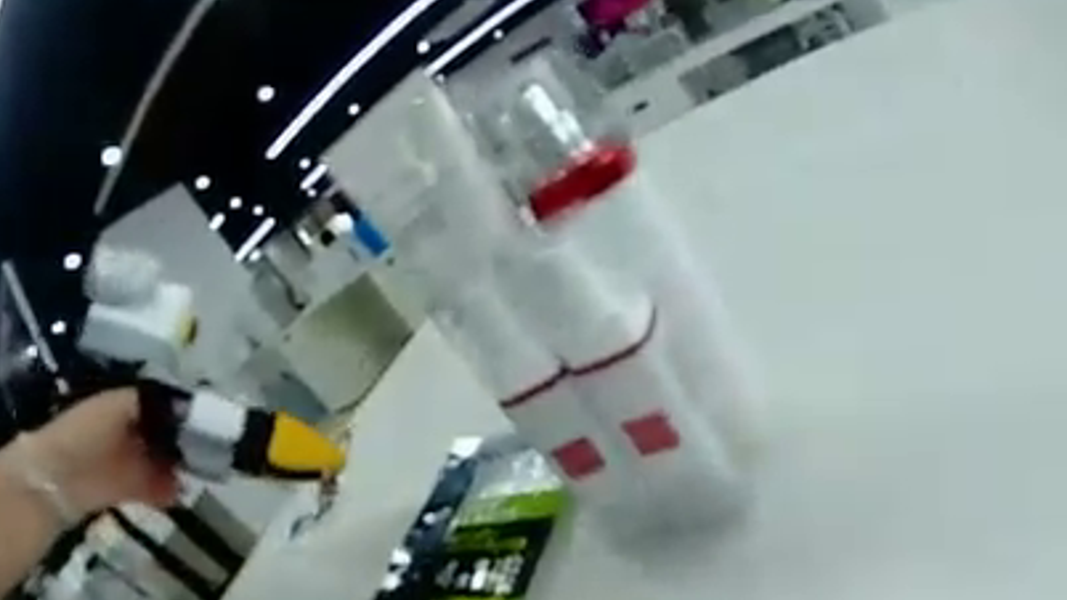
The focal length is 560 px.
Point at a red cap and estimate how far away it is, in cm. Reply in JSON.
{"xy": [598, 171], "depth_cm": 16.3}
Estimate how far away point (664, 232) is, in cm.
17.2
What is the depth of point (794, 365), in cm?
23.4
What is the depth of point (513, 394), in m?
0.18
